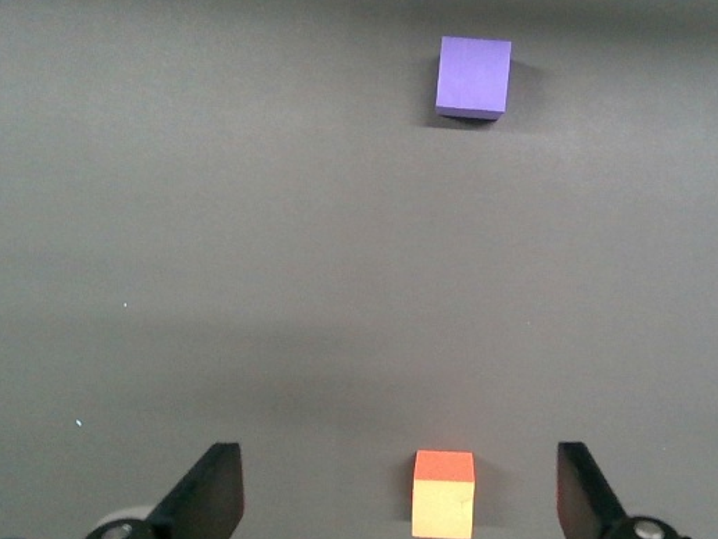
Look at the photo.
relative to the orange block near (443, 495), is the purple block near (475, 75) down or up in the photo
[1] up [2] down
1
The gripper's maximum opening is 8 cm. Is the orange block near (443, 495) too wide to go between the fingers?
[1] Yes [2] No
2
